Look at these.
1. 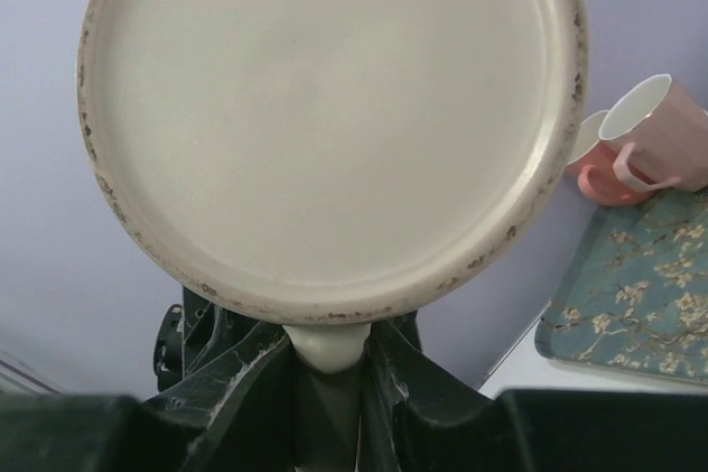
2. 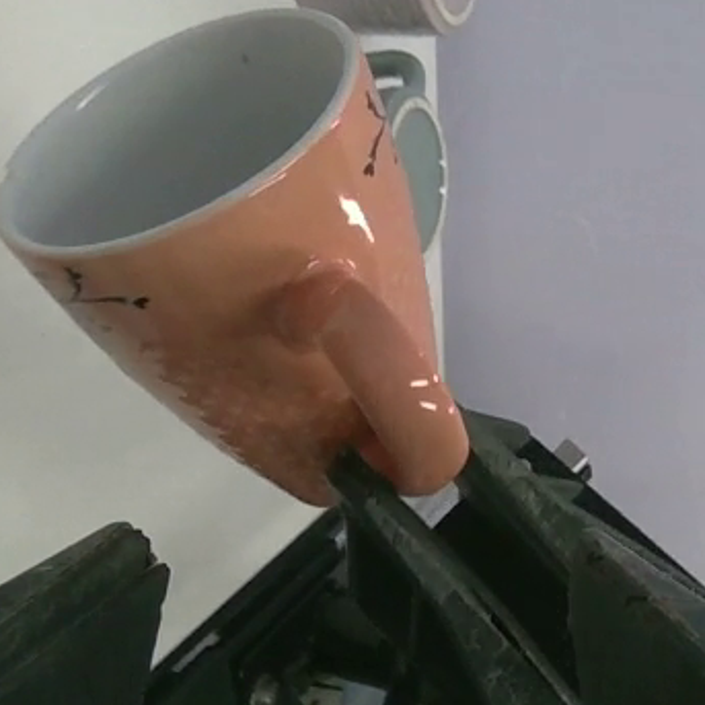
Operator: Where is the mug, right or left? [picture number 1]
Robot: right
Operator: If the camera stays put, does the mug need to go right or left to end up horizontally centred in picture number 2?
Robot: right
